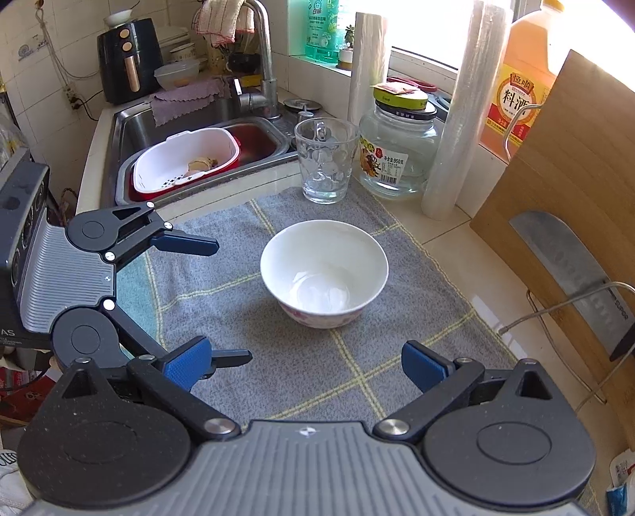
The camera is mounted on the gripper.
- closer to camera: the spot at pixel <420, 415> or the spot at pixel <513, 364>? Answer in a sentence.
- The spot at pixel <420, 415> is closer.
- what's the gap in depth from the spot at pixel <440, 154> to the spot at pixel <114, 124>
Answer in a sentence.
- It's 331 millimeters deeper.
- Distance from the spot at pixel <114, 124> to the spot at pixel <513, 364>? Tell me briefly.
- Roughly 1040 millimeters.
